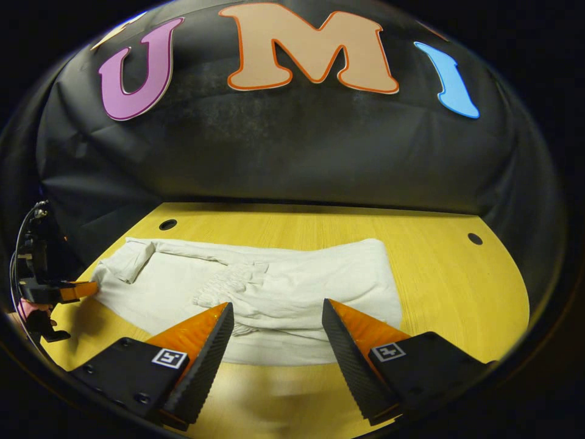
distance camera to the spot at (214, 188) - 0.45 meters
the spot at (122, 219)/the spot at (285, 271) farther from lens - the spot at (122, 219)
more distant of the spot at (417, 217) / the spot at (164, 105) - the spot at (417, 217)
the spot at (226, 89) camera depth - 0.28 meters
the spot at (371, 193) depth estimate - 0.44 meters
